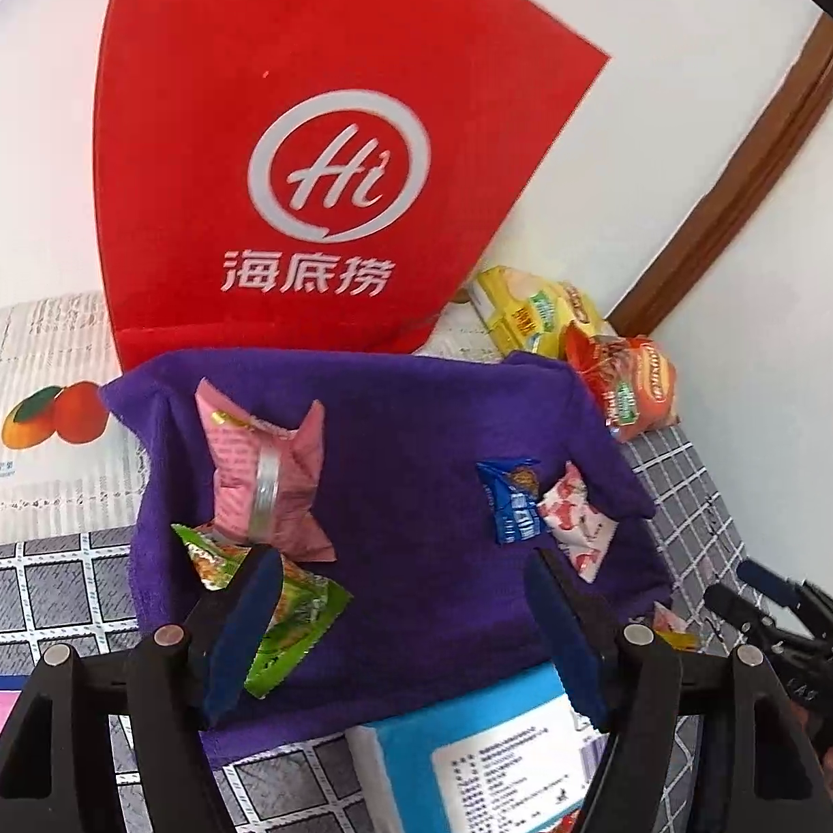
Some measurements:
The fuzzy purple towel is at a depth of 25.6 centimetres.
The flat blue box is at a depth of 13.7 centimetres.
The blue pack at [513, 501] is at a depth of 27.3 centimetres.
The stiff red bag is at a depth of 15.4 centimetres.
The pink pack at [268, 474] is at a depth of 17.0 centimetres.
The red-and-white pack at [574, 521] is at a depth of 27.1 centimetres.
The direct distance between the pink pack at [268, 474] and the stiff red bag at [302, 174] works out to 13.4 centimetres.
